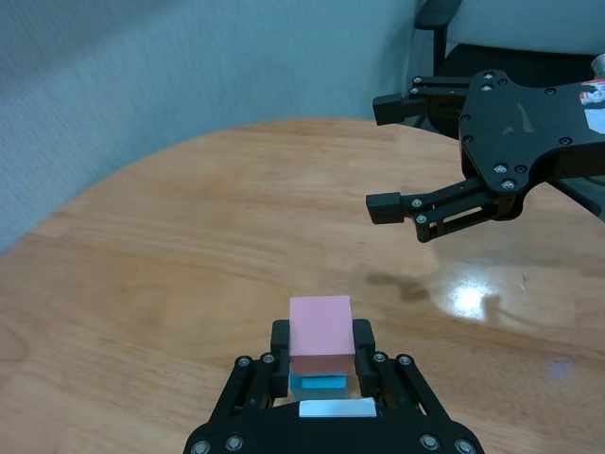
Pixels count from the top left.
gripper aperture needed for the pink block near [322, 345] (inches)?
About 1.1 inches

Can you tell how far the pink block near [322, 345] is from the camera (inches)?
About 6.7 inches

